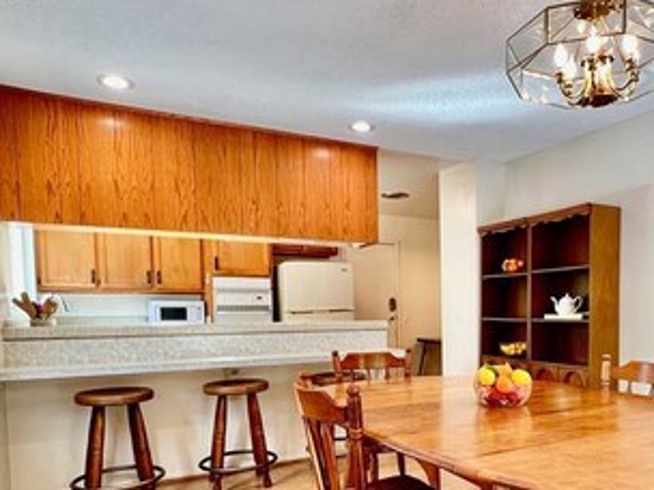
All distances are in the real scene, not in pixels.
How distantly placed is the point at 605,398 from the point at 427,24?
1.89m

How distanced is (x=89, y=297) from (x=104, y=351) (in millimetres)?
2239

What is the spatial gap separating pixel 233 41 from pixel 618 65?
5.95 feet

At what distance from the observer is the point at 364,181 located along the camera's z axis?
15.1 feet

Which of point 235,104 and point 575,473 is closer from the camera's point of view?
point 575,473

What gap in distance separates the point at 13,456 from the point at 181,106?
2321mm

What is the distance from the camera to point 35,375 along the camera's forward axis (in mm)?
3198

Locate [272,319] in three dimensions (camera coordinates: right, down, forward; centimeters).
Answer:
(-53, 85, 619)

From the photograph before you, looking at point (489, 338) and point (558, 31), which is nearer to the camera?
point (558, 31)

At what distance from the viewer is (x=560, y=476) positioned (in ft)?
3.59

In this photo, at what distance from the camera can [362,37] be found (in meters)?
2.95

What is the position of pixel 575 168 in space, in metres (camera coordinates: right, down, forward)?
(1.97, -0.59, 4.26)

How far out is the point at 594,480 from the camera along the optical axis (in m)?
1.05

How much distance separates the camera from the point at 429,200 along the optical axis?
23.2ft

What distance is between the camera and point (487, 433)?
153cm

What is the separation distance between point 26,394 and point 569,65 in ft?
11.0

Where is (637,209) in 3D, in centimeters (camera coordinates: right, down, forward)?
(217, -25, 364)

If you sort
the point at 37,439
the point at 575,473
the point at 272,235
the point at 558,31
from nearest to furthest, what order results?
the point at 575,473, the point at 558,31, the point at 37,439, the point at 272,235

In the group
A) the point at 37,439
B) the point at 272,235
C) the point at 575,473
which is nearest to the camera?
the point at 575,473

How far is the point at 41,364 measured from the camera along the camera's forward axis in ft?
11.2

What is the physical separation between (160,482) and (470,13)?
3.23m

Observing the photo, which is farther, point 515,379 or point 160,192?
point 160,192

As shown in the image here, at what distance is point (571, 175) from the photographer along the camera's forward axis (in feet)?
14.1
